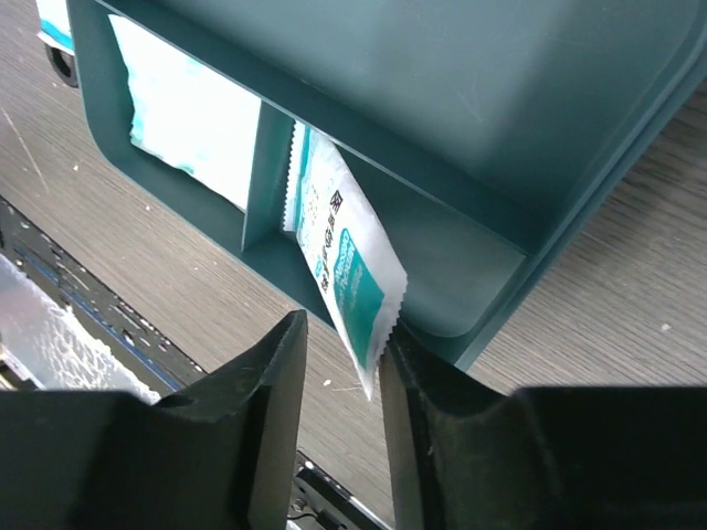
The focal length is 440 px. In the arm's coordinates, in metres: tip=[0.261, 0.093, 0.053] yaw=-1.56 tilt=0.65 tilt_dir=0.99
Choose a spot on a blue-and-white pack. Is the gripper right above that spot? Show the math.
Blue-and-white pack: pixel (357, 269)
Where the gripper would land: (341, 321)
Gap right in the image ≈ 0.009 m
Gap up in the image ≈ 0.027 m
Image right, in the arm's axes = (cos(yaw), sin(yaw)) = (cos(-1.56), sin(-1.56)) = (0.011, -1.000)
Image up, in the arm's axes = (-sin(yaw), cos(yaw)) = (1.000, 0.011)
Move = gap right * image right + gap up * image up = 0.009 * (0.011, -1.000) + 0.027 * (1.000, 0.011) = (0.027, -0.009) m
Goal = tip + move = (0.261, 0.093) + (0.027, -0.009) = (0.288, 0.084) m
Distance to move = sqrt(0.027^2 + (-0.009)^2) = 0.028 m
Lined up (within 0.02 m)? 0.028 >= 0.02, so no
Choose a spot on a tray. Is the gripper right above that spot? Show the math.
Tray: pixel (487, 122)
Where the gripper would land: (341, 321)
Gap right in the image ≈ 0.028 m
Gap up in the image ≈ 0.063 m
Image right, in the arm's axes = (cos(yaw), sin(yaw)) = (cos(-1.56), sin(-1.56)) = (0.011, -1.000)
Image up, in the arm's axes = (-sin(yaw), cos(yaw)) = (1.000, 0.011)
Move = gap right * image right + gap up * image up = 0.028 * (0.011, -1.000) + 0.063 * (1.000, 0.011) = (0.063, -0.027) m
Goal = tip + move = (0.261, 0.093) + (0.063, -0.027) = (0.324, 0.066) m
Distance to move = sqrt(0.063^2 + (-0.027)^2) = 0.069 m
Lined up (within 0.02 m)? 0.069 >= 0.02, so no
